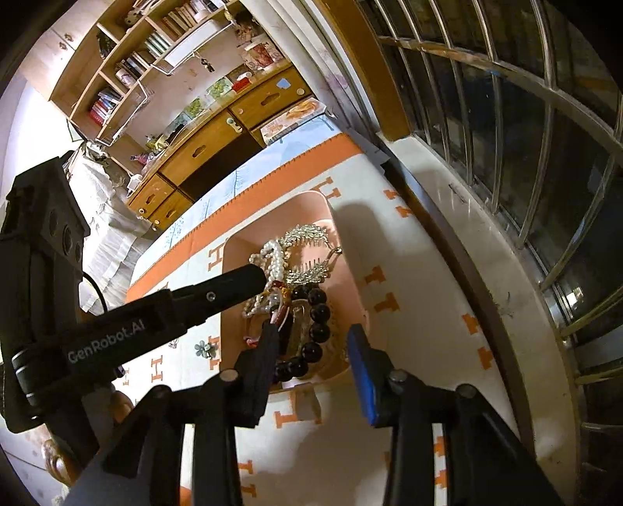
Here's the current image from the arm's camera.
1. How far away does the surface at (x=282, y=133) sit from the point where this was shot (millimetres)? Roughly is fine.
709
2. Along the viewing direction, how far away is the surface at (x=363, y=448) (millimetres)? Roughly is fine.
137
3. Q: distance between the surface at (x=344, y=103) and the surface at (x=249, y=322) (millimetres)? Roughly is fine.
1033
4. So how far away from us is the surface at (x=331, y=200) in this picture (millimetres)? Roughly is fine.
269
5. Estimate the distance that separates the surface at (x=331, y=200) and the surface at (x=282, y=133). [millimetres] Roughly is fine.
590
